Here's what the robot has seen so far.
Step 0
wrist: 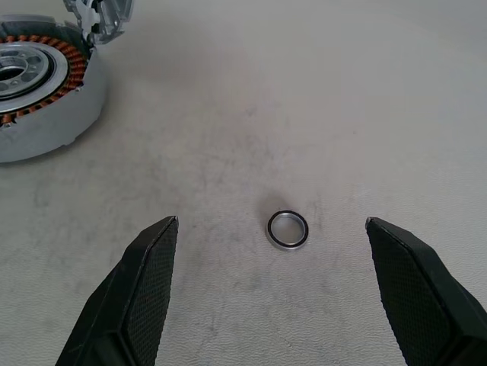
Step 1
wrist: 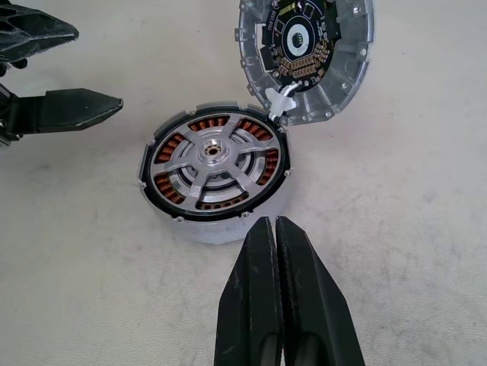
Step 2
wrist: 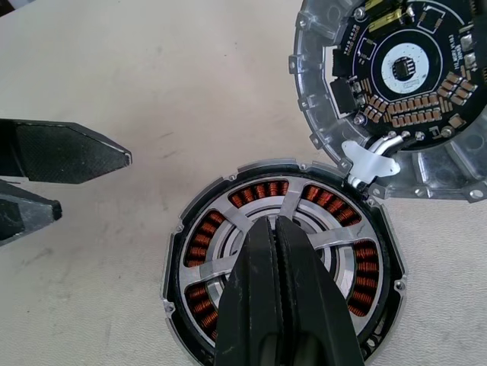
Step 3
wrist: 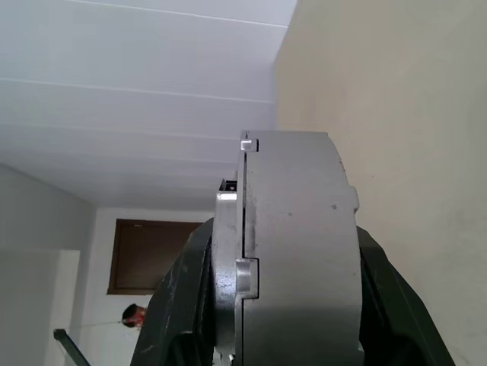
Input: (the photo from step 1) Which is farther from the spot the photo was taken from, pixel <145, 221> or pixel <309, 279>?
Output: Pixel <145, 221>.
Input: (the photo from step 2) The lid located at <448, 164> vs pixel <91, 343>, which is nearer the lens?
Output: The lid located at <448, 164>, I think.
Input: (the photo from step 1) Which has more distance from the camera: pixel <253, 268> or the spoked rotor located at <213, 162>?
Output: Looks like the spoked rotor located at <213, 162>.
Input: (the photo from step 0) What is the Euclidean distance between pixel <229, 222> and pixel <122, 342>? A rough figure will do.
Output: Around 9 cm, point to point.
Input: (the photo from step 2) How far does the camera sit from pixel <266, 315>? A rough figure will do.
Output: The depth is 6 cm.
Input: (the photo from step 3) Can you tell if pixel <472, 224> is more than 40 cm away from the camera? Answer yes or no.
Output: No
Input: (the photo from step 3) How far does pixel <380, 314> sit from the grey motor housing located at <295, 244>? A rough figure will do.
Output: Just about 2 cm.
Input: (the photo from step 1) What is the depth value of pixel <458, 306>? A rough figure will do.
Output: Looks like 14 cm.
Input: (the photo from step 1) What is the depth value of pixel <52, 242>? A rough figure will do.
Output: Somewhere near 19 cm.
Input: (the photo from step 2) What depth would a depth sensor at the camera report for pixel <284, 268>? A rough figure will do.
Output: That's 8 cm.
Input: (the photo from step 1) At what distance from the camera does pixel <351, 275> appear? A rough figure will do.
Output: About 16 cm.
